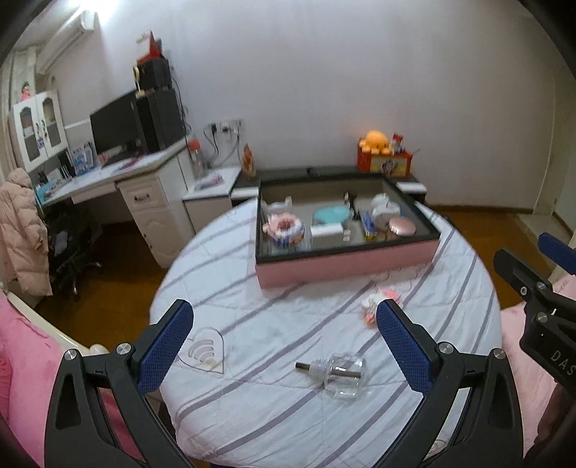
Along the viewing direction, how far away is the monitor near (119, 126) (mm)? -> 1089 mm.
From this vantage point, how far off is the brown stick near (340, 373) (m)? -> The brown stick near (340, 373) sits about 0.192 m away.
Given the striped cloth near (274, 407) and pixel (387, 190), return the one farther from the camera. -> Pixel (387, 190), it's more distant.
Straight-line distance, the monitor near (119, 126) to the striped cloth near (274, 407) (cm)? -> That's roughly 173.0 cm.
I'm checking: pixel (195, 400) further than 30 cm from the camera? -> no
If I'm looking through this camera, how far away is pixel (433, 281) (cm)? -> About 27.5 cm.
